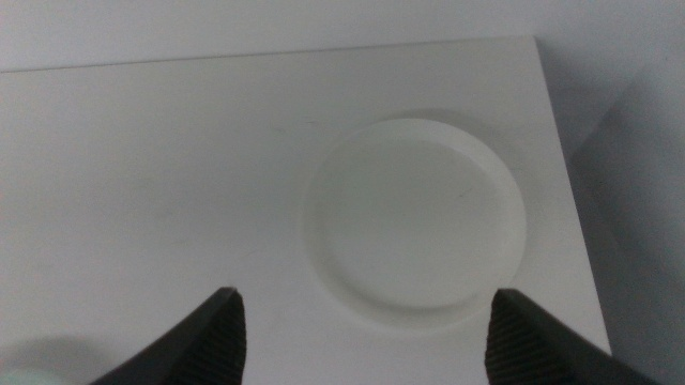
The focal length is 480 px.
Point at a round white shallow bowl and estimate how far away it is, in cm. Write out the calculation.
Location: (414, 215)
Edge pixels: (303, 223), (524, 223)
Span in the image = 524 - 303 = 221 px
True span ≈ 18.0 cm
Depth = focal length * true span / span in the image = 480 * 18.0 / 221 = 39.1 cm
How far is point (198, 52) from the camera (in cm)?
49.5
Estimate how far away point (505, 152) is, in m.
0.430
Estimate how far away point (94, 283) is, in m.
0.409
